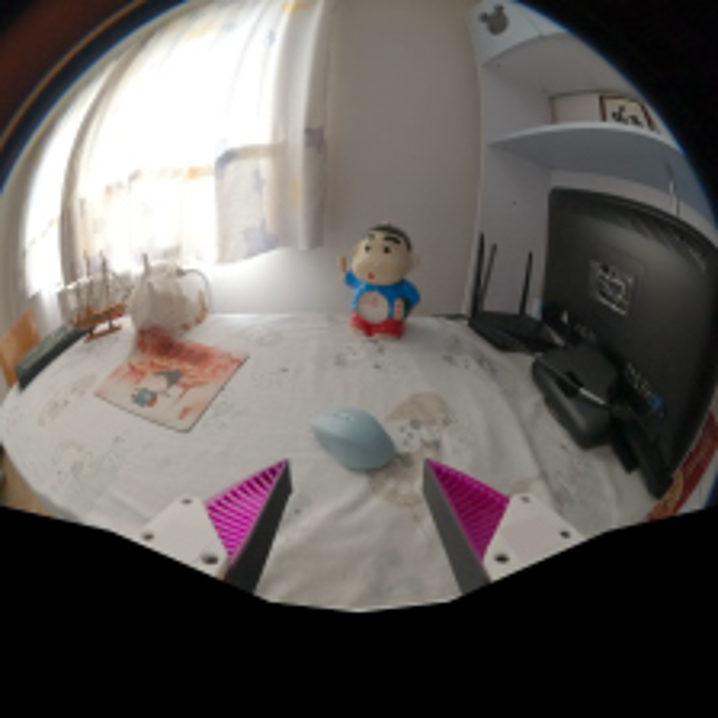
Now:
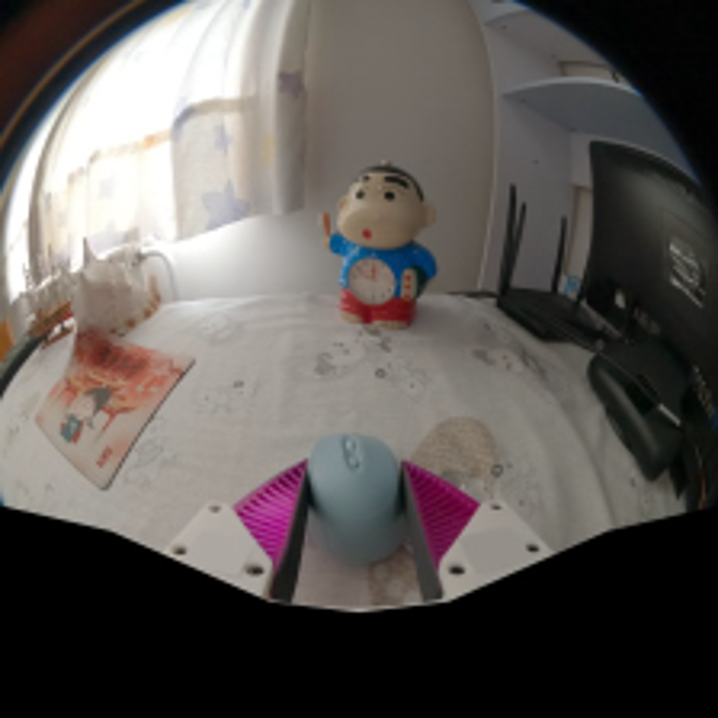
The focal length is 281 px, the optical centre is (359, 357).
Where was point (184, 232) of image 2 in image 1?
[226, 258]
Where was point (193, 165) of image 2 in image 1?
[236, 203]
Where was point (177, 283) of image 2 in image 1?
[214, 298]
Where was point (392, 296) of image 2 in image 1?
[387, 317]
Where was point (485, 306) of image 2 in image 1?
[459, 325]
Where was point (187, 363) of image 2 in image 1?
[243, 356]
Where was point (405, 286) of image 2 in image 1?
[396, 311]
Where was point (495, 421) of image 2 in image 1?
[449, 396]
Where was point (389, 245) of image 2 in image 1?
[386, 282]
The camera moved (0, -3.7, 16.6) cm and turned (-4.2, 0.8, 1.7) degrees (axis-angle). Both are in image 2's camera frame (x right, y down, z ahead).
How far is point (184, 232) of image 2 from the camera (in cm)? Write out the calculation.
Same point in image 1: (226, 258)
Lens distortion: too large to triangulate
Depth by eye ≈ 45.7 cm
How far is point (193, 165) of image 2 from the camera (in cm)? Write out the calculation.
Same point in image 1: (236, 203)
Lens distortion: too large to triangulate
Depth by eye ≈ 37.8 cm
